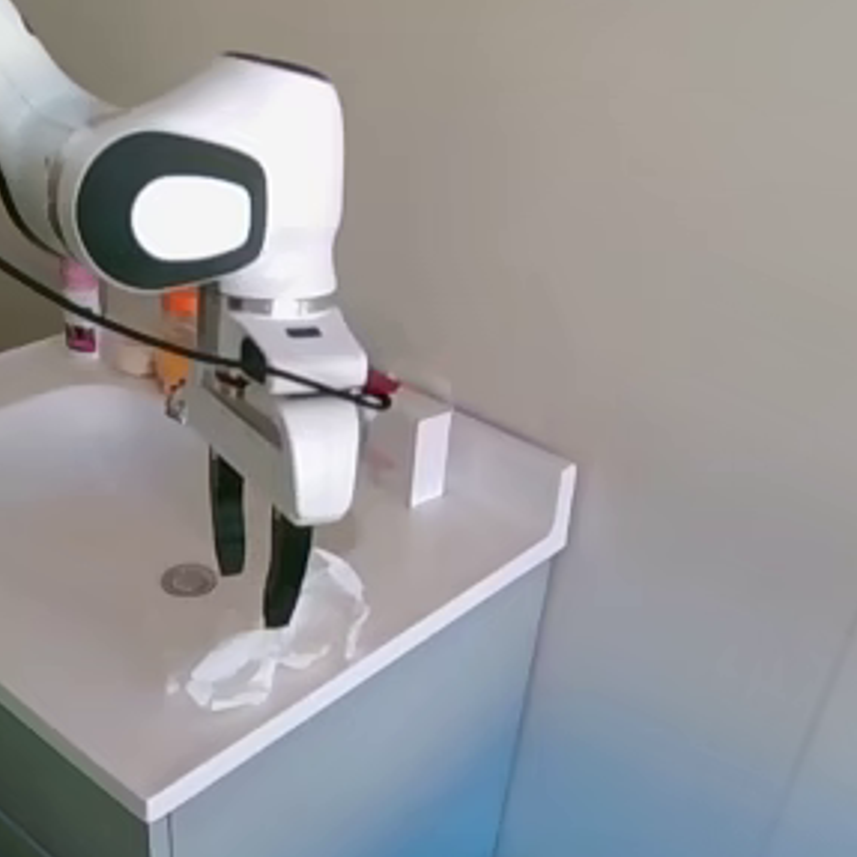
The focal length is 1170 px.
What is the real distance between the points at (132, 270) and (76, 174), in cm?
5.8
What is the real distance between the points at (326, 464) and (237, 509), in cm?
16.1
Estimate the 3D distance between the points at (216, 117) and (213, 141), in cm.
1.7
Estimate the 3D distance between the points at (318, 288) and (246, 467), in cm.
12.6
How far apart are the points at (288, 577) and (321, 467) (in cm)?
10.4
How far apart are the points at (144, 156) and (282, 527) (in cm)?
23.9
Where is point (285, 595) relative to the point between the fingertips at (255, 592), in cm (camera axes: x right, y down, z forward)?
2.2, 0.2, -5.0
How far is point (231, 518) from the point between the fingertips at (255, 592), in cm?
5.8
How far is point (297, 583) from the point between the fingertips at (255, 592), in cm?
6.0
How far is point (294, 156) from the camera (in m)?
0.67
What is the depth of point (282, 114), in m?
0.66
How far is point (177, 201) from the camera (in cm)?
63.2
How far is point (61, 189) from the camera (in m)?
0.65
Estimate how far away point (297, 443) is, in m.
0.69
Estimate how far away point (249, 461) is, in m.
0.76
